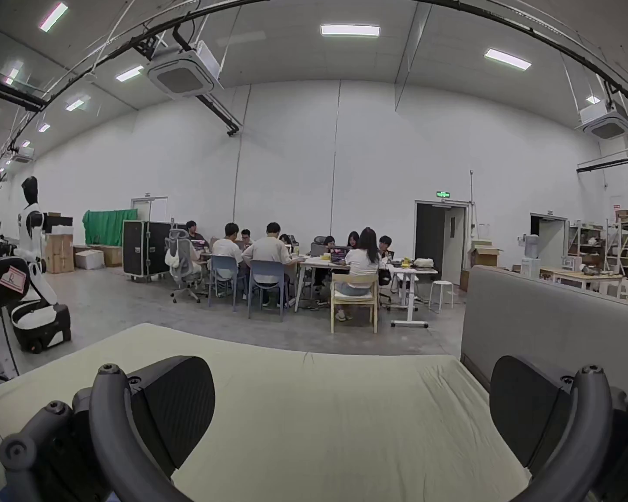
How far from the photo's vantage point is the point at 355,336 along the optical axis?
2735 mm

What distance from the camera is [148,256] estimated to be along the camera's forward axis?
4.684 metres

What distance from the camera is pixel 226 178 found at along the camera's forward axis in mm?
6337

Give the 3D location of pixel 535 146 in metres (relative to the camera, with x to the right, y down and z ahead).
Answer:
(6.666, -3.245, 5.005)

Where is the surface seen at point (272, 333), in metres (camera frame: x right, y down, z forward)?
(-0.492, 0.949, 2.769)

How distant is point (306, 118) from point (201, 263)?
14.884ft

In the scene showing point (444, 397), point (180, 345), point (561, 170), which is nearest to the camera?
point (444, 397)

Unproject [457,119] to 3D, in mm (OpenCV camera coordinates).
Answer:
(3827, -3665, 5371)

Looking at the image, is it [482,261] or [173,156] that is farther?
[173,156]

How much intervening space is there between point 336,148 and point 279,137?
1.562 meters

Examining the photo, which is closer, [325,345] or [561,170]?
[325,345]

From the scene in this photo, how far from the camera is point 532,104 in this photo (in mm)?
4519

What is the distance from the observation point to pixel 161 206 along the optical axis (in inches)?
262.52

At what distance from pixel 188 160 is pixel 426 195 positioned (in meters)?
6.732

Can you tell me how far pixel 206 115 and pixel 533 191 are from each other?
10.050 metres

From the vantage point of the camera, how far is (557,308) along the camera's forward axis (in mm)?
446

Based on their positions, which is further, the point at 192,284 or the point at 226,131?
the point at 226,131

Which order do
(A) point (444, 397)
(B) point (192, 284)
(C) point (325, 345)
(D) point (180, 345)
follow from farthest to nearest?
(B) point (192, 284) → (C) point (325, 345) → (D) point (180, 345) → (A) point (444, 397)

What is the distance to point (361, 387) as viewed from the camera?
0.935 meters

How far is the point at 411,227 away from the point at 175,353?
5.695m

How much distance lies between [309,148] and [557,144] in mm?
8155

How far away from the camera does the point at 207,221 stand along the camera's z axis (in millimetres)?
6468

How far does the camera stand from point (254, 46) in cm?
441.9
